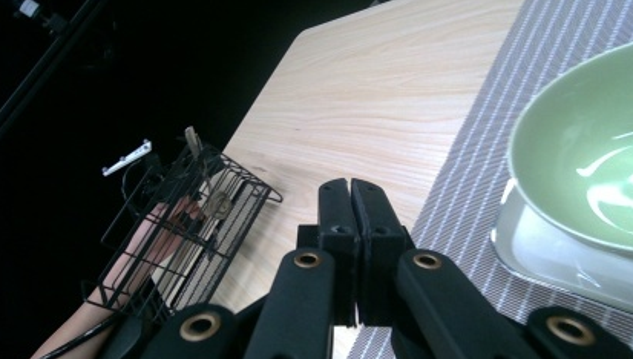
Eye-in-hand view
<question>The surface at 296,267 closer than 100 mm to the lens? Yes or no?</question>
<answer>yes</answer>
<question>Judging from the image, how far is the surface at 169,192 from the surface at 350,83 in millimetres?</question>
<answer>321 mm</answer>
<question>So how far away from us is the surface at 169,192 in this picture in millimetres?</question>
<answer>508 mm</answer>
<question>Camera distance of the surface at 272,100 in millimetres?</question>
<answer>666 mm</answer>
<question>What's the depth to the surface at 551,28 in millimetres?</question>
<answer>309 mm</answer>
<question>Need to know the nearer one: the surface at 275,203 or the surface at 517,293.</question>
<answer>the surface at 517,293</answer>
